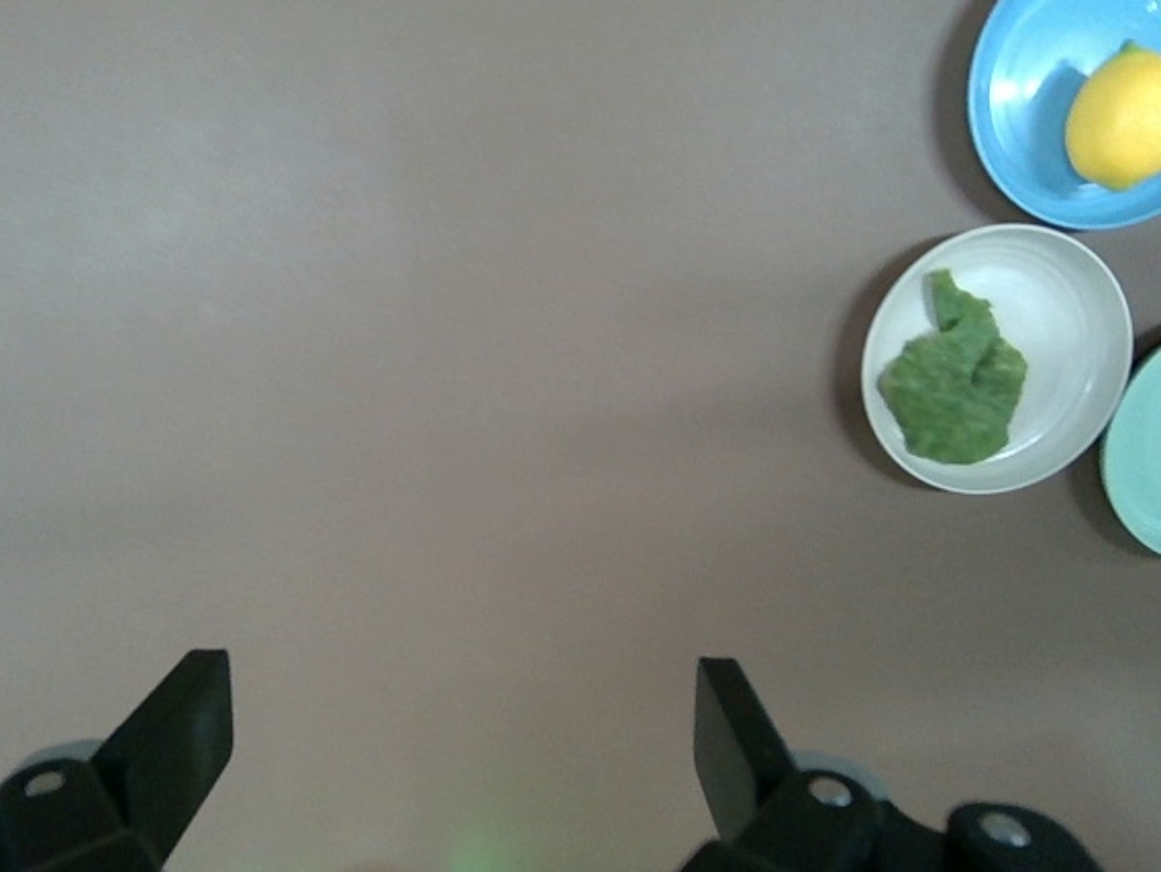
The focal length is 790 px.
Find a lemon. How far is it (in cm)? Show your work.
Position in the image: (1113, 123)
Opposite edges: (1113, 56), (1113, 188)
Size in pixels = 188 - 56 = 132 px
Real size ≈ 8.4 cm
Depth = focal length × real size / size in pixels = 790 × 8.4 / 132 = 50.3 cm
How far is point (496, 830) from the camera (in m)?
0.672
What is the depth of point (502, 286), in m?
0.576
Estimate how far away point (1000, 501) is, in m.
0.619
